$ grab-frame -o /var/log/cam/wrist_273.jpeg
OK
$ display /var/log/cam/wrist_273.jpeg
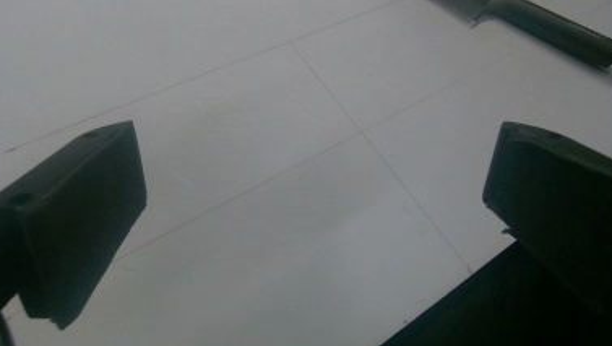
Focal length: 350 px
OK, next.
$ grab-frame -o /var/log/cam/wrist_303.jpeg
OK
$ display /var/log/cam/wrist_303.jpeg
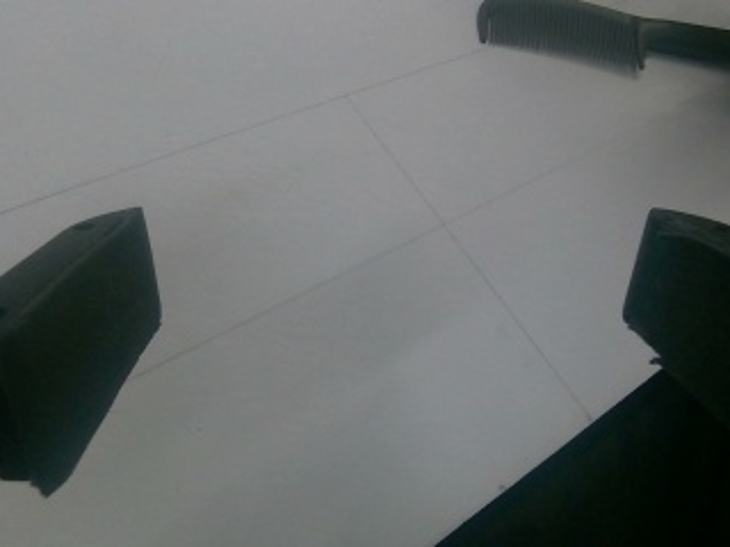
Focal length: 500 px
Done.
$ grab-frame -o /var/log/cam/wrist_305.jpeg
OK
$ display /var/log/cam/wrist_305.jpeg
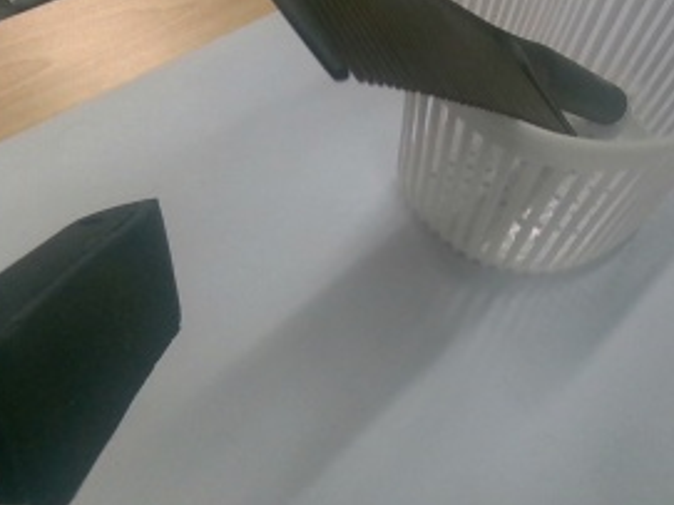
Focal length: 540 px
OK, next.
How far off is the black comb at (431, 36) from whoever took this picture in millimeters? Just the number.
124

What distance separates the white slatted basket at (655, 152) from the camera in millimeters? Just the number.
136

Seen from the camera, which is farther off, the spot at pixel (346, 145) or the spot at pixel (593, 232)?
spot at pixel (346, 145)

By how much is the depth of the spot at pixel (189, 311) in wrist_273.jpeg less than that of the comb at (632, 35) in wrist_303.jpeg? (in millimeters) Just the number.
136

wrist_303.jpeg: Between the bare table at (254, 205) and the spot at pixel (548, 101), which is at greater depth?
spot at pixel (548, 101)

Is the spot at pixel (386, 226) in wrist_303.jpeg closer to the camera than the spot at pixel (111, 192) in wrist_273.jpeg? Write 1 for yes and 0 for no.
0

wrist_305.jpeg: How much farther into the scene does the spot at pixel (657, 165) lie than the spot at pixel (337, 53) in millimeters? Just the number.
57

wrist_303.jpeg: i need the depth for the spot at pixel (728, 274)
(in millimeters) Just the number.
76

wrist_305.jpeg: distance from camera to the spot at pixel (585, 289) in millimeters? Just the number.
215

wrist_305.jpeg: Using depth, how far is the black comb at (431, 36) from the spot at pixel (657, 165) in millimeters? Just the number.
78

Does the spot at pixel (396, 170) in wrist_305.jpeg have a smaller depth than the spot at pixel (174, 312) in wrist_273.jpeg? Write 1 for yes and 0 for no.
0

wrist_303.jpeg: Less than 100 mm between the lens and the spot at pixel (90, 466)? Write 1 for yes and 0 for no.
0

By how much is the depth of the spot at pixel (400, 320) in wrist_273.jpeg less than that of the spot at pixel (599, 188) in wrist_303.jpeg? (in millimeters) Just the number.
77

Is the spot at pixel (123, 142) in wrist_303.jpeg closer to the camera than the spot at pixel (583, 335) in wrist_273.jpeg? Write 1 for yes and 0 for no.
0

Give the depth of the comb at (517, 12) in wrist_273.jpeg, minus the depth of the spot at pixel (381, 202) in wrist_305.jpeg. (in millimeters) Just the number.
58

